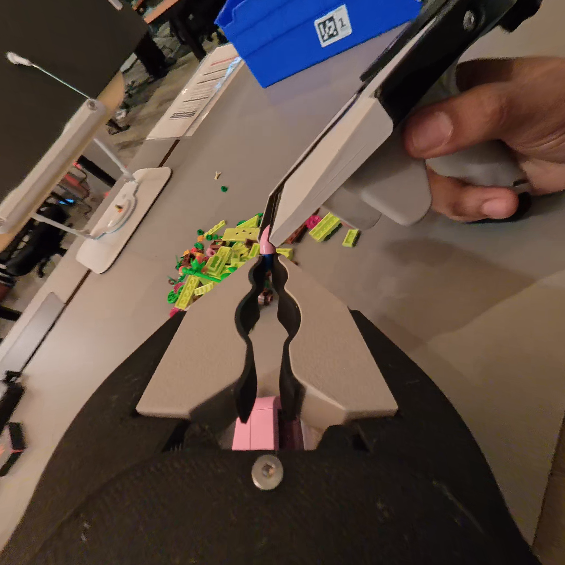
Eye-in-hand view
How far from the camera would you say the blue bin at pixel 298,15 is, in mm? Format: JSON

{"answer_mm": 343}

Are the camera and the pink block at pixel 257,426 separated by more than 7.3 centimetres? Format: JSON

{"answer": true}

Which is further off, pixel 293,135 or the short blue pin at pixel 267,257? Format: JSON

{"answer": "pixel 293,135"}

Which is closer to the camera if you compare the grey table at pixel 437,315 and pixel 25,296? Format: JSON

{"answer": "grey table at pixel 437,315"}

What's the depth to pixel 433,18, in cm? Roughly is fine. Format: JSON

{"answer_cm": 11}

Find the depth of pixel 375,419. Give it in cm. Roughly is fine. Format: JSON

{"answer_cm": 6}

